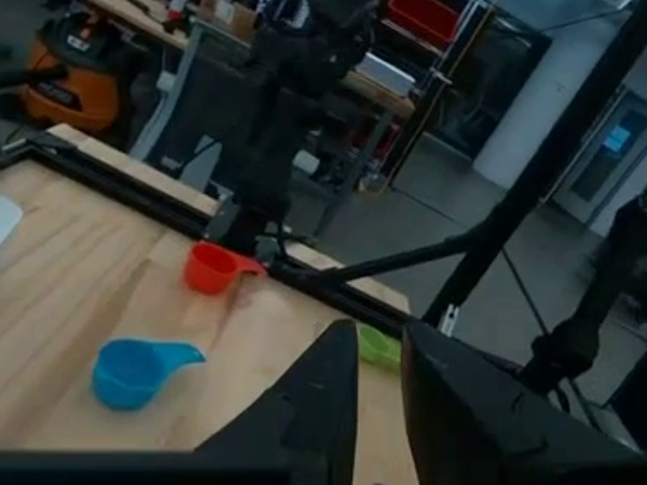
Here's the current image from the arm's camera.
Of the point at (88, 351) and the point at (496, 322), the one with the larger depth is the point at (496, 322).
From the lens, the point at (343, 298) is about 0.98 metres away.
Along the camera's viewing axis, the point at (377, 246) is 3.71 metres out.
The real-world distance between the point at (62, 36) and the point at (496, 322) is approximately 3.07 metres.
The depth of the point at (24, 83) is 2.80 metres.
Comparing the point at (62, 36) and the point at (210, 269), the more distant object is the point at (62, 36).
